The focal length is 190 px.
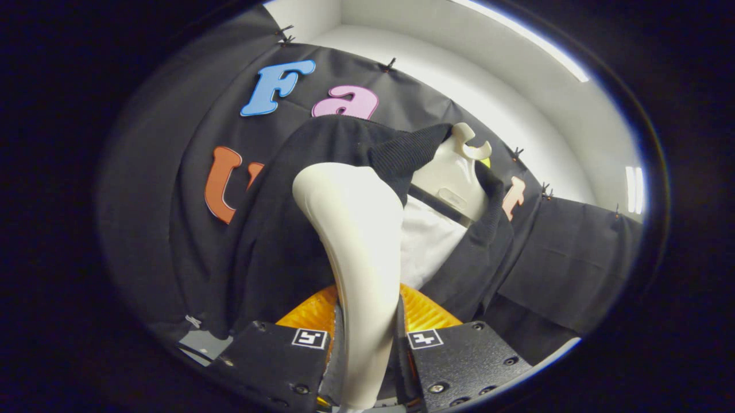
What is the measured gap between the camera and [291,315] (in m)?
0.083

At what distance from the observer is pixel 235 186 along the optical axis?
51.0cm

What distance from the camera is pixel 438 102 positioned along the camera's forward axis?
543 millimetres

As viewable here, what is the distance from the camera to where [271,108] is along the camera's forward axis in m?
0.498

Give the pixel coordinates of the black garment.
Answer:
(275, 252)

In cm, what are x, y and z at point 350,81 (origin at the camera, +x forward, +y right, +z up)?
(52.9, -8.3, 56.5)

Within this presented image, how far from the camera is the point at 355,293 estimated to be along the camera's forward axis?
0.317 ft

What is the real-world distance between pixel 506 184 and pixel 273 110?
970 mm

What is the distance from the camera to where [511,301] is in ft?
2.400

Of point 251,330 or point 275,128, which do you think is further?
point 275,128

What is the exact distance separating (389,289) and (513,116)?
105.5cm

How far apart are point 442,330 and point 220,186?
723mm

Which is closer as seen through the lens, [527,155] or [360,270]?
[360,270]

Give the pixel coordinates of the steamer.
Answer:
(359, 241)

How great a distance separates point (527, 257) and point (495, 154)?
654 millimetres

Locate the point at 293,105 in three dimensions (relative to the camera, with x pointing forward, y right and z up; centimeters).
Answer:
(51.7, -28.0, 43.9)

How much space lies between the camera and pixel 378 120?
1.853 ft

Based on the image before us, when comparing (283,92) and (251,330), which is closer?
(251,330)

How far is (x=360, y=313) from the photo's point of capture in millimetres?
94
